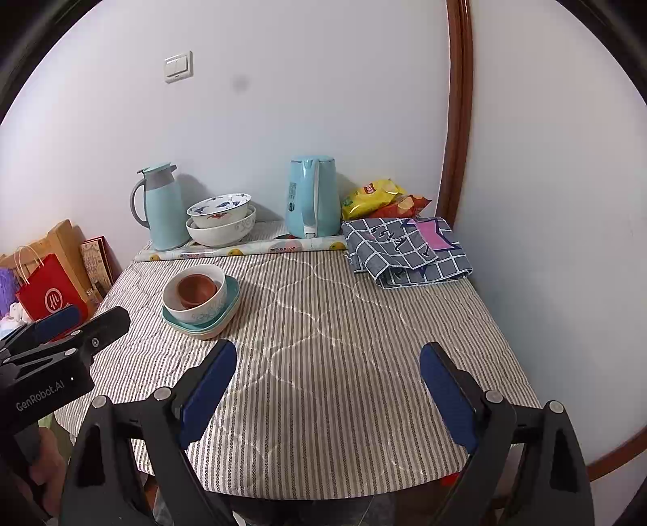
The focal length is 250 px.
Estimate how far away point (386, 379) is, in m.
0.332
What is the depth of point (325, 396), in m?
0.313
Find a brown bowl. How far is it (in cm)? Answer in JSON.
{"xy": [196, 289], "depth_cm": 40.1}
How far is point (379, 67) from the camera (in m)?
0.498
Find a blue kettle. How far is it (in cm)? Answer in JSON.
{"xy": [313, 212], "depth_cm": 53.5}
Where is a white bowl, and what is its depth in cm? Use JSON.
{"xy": [210, 309], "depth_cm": 36.0}
